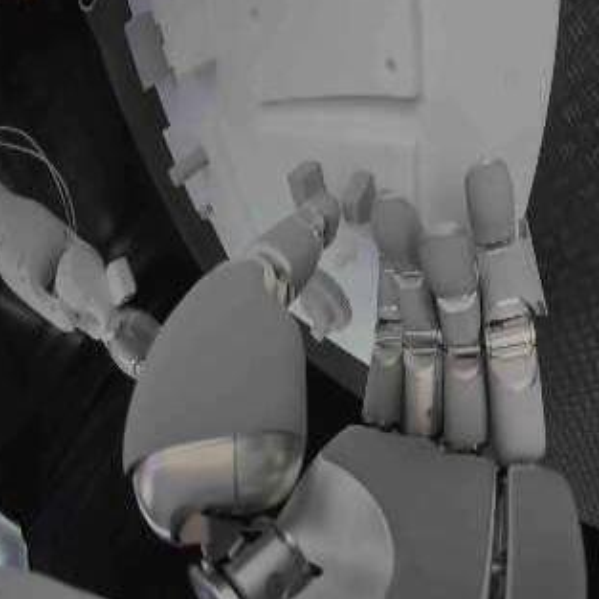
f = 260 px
Compare the depth of pixel (353, 266) and pixel (588, 299); which is closer to the camera? Answer in a sentence.
Answer: Pixel (588, 299) is closest.
Which sits further from the lens, pixel (383, 25) or pixel (226, 73)? Answer in a sentence.
Answer: Pixel (226, 73) is further.
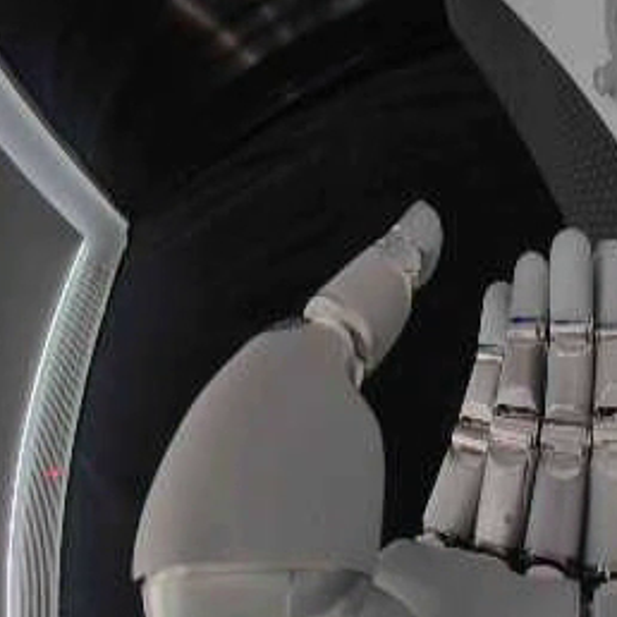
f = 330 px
Compare the depth of pixel (462, 106) and pixel (147, 101); which is closer to the camera? Answer in a sentence.
Answer: Pixel (462, 106) is closest.
Which sits further from the lens, pixel (395, 49) or pixel (398, 135)? Answer in a sentence.
Answer: Pixel (395, 49) is further.
